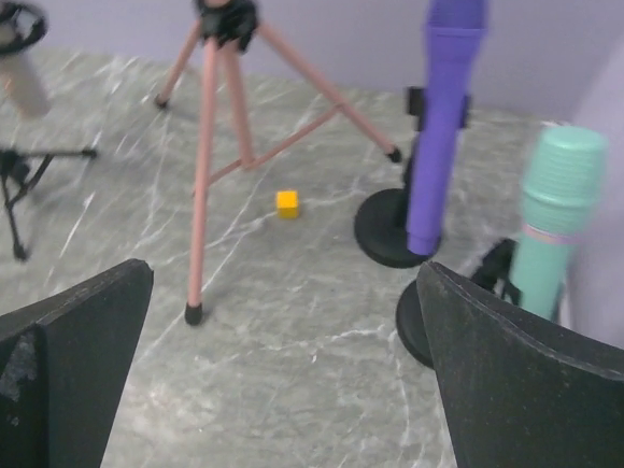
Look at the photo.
the mint-green microphone located at column 561, row 185 fingertip range (m) = 0.21
remaining stroke from the fingertips to the stand located at column 228, row 24 (m) = 0.30
the stand located at column 228, row 24 lateral position vs fingertips (m) = left 0.06
